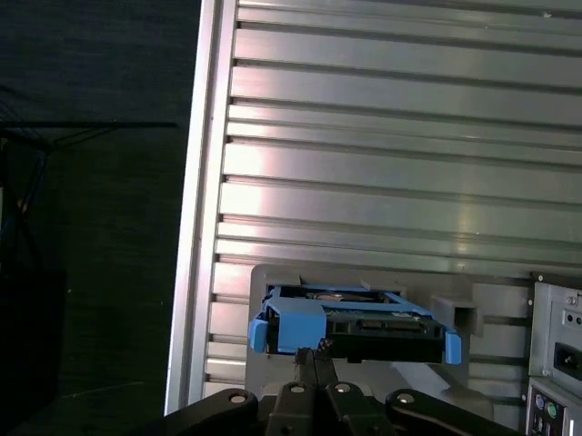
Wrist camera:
Need to know if the spot at pixel (118, 315) is further from the camera than the spot at pixel (370, 179).
yes
distance camera the spot at pixel (331, 186)
approximately 0.361 m
Let me check the distance from the spot at pixel (580, 313) to the spot at pixel (324, 20).
approximately 0.365 m
Give the depth of the spot at pixel (489, 254) relative to the camera.
approximately 0.359 m
How far into the scene is the spot at pixel (580, 313), counting from the camera?
approximately 0.311 m
How far into the scene is the spot at pixel (324, 20), counting from the camera?
approximately 0.365 m
How much distance separates the camera from the spot at pixel (42, 229)?
approximately 1.182 m
